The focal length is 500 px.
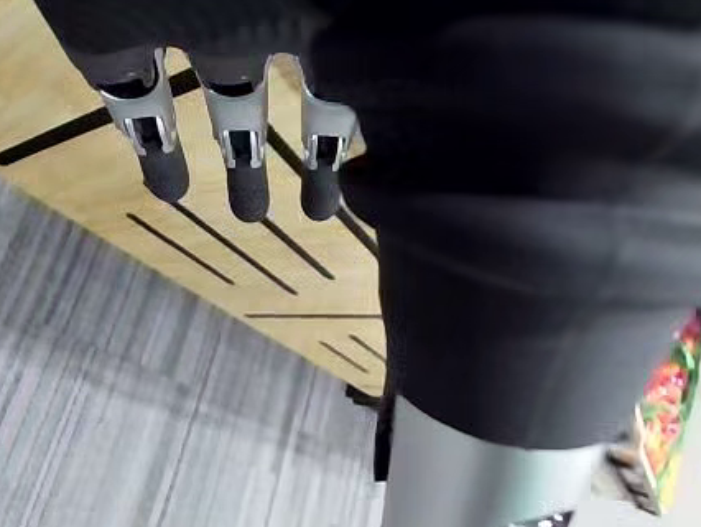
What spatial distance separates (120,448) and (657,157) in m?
0.85

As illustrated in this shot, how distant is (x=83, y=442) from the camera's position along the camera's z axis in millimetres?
707

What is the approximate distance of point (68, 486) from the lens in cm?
68.2

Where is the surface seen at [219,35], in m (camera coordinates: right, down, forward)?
(-0.021, -0.036, 0.080)

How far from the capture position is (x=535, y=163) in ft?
0.18

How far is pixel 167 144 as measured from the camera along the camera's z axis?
15.4 cm

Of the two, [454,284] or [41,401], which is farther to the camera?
[41,401]

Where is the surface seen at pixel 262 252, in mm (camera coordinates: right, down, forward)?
(-120, -14, 666)

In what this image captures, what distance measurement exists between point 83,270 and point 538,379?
2.584 feet

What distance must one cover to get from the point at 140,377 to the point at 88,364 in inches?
3.57

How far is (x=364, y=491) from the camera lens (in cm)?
125.1

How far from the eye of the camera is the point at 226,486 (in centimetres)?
91.1

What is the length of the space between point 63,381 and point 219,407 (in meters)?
0.29

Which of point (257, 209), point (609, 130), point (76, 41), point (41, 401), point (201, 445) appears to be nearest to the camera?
point (609, 130)

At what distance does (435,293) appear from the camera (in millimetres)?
66

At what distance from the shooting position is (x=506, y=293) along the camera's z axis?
0.199ft

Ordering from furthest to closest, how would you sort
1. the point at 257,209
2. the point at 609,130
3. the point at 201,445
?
the point at 201,445 → the point at 257,209 → the point at 609,130

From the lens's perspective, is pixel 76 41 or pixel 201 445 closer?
pixel 76 41

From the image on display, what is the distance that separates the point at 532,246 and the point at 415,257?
0.050ft

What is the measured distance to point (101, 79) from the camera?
0.12 metres

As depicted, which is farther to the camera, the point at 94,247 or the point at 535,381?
the point at 94,247

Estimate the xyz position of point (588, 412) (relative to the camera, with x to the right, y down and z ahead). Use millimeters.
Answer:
(33, 21, 69)

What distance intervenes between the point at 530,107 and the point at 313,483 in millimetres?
1164
